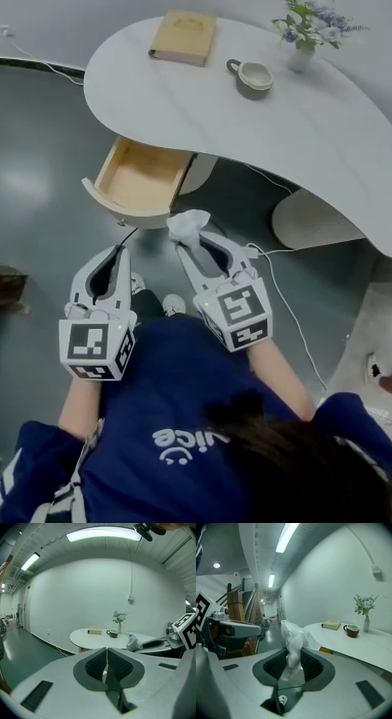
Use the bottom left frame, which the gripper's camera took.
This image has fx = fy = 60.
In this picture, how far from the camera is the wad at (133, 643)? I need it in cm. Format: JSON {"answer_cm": 13.1}
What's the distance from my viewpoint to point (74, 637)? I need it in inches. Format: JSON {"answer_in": 20.7}
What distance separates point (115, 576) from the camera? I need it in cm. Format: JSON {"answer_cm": 84.1}
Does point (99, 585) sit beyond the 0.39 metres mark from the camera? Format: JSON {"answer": true}
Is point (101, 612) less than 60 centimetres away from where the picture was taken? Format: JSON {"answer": false}
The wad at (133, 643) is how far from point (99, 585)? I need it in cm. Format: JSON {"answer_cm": 103.5}
